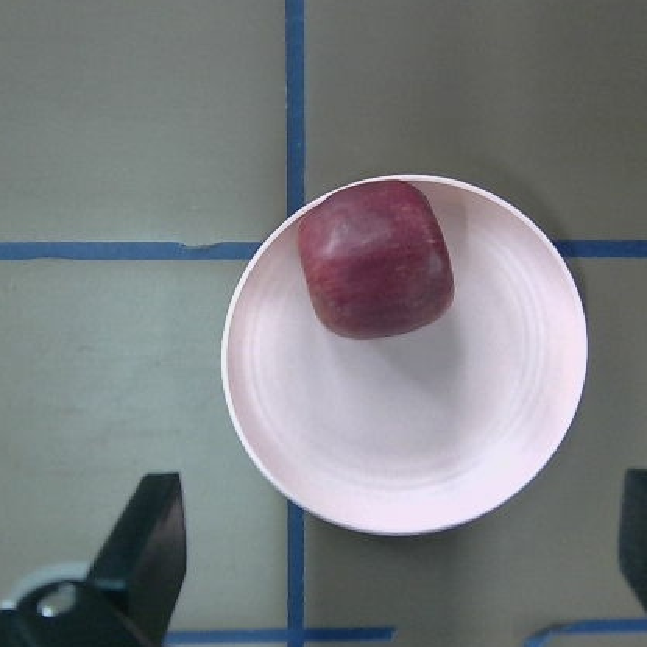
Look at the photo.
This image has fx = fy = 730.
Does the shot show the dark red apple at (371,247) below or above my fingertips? above
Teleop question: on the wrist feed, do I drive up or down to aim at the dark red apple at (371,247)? up
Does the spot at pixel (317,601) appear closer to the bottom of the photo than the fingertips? yes
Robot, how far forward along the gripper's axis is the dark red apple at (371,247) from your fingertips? approx. 0.179 m
